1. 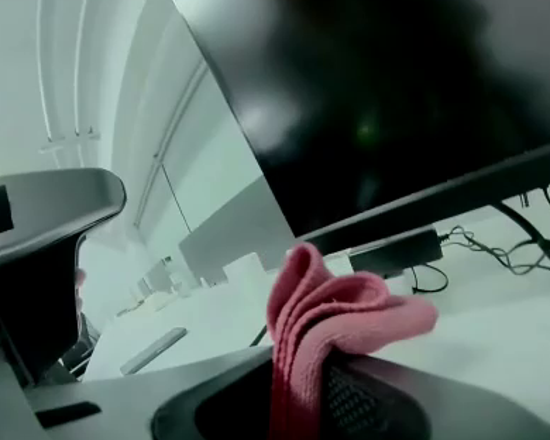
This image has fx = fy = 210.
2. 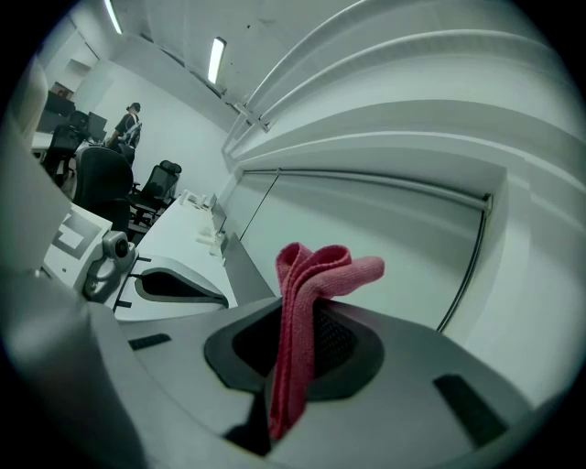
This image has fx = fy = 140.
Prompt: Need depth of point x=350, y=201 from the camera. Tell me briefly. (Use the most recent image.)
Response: 818 millimeters or so.

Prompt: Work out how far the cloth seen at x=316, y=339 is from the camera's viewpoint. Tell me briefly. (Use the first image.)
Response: Roughly 80 millimeters from the viewpoint.

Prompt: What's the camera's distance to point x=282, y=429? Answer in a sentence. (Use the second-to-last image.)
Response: The camera is 72 millimeters from point x=282, y=429.

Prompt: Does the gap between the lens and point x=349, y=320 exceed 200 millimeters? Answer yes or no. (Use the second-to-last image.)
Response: no

